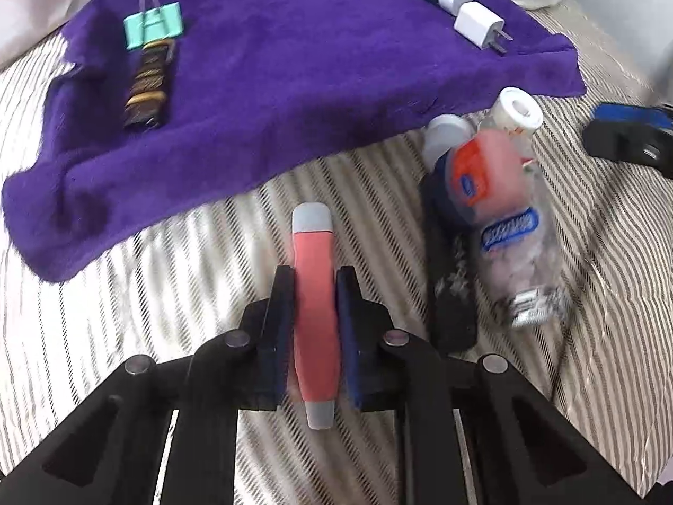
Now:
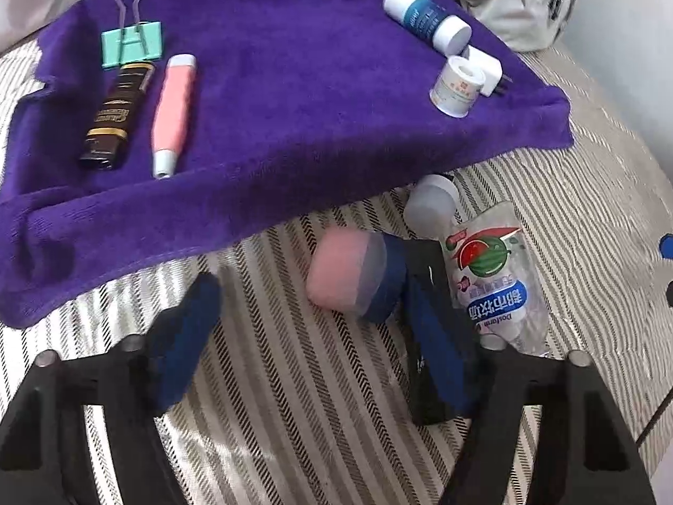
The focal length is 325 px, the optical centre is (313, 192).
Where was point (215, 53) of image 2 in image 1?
[230, 28]
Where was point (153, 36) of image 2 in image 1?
[173, 16]
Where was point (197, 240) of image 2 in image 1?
[223, 185]
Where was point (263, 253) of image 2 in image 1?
[285, 192]
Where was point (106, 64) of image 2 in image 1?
[130, 46]
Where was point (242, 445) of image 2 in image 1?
hidden
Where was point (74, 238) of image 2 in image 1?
[108, 189]
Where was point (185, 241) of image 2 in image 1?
[211, 187]
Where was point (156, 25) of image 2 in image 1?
[175, 6]
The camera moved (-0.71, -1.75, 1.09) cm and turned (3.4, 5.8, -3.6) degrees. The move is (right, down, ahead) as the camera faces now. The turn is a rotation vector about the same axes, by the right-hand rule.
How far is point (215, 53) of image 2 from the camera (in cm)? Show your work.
In image 1: (230, 28)
Lens distortion: too large to triangulate
Estimated depth ~ 19.6 cm
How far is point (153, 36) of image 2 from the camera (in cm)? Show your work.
In image 1: (173, 16)
Lens distortion: too large to triangulate
Estimated depth ~ 17.9 cm
